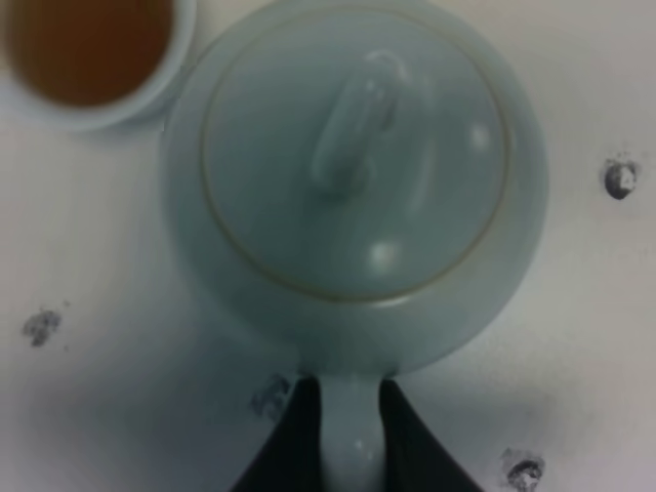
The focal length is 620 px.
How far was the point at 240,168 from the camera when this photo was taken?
16.7 cm

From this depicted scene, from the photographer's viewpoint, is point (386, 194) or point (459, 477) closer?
point (459, 477)

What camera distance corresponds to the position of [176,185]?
0.573ft

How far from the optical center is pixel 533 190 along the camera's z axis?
0.573ft

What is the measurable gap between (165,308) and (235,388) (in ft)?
0.102

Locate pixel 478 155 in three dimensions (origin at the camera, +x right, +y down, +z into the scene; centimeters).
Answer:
(4.0, -2.6, 17.1)

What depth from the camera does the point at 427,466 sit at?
0.297ft

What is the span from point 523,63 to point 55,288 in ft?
0.491

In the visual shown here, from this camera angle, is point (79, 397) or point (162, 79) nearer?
point (162, 79)

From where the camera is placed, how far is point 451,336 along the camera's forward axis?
0.565 ft

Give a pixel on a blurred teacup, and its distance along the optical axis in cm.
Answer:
(87, 52), 16.6 cm

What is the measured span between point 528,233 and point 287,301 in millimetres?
70

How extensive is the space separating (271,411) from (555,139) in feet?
0.387

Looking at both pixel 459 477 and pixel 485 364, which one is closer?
pixel 459 477

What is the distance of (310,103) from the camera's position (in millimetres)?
166

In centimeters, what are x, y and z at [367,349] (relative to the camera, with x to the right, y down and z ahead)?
(0.9, 2.7, 16.8)

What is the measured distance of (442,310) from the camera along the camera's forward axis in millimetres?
169

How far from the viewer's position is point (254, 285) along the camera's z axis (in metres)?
0.168
